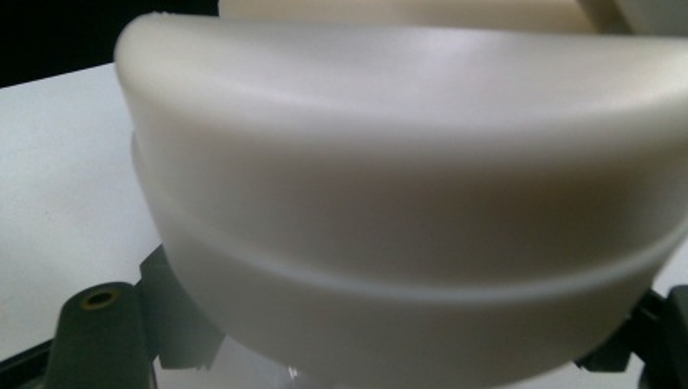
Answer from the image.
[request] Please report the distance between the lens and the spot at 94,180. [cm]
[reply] Approx. 21.1 centimeters
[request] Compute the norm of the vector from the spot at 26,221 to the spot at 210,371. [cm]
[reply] Approx. 14.0 centimeters
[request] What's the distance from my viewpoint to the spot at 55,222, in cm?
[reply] Approx. 18.3 centimeters
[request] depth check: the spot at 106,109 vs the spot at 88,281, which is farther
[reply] The spot at 106,109
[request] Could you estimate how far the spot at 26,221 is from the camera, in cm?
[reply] Approx. 18.3 centimeters
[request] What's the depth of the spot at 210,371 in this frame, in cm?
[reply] Approx. 12.6 centimeters
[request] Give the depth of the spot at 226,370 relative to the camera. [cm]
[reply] Approx. 12.6 centimeters
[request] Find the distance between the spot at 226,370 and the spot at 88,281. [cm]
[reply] Approx. 8.0 centimeters
